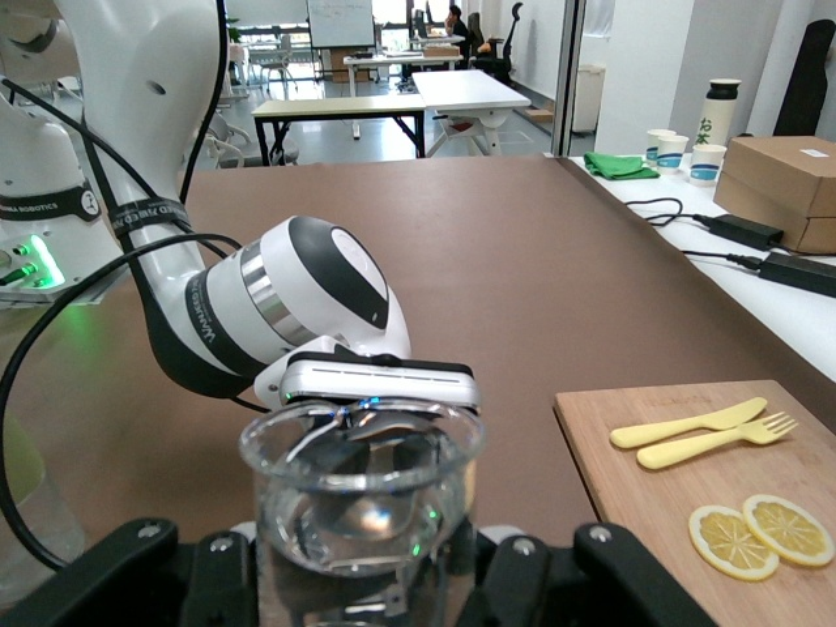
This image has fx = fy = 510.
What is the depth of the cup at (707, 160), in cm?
114.1
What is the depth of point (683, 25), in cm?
234.4
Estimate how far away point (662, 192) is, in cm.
113.5
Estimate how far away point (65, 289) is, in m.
0.763
